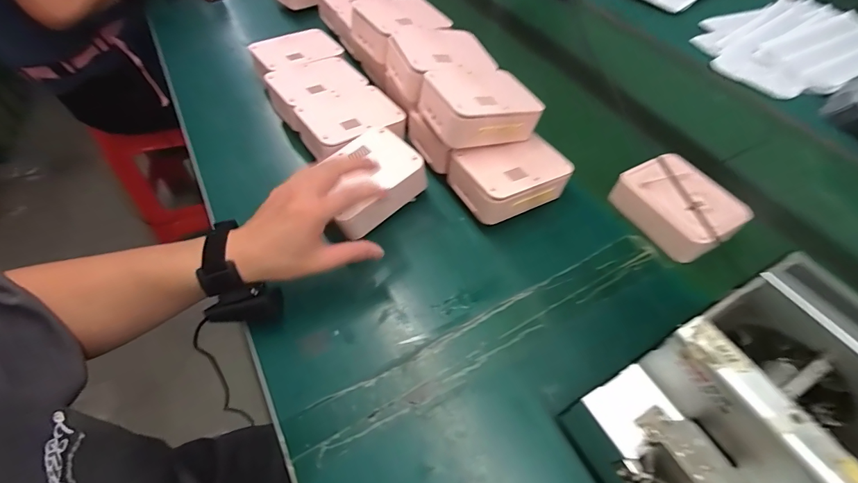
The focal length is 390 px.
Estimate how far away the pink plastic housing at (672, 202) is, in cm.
48.5
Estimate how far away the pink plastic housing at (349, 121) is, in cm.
54.8
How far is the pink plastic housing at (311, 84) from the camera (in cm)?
59.1
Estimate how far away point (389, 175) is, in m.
0.454
